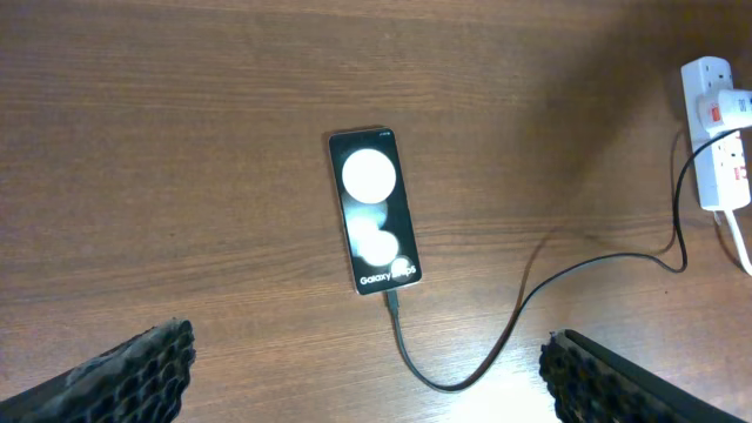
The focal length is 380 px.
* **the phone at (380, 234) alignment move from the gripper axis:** 0.004 meters right; 0.122 meters down
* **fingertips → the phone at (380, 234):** 0.300 meters
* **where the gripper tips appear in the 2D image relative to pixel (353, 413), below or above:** above
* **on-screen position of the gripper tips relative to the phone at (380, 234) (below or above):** below
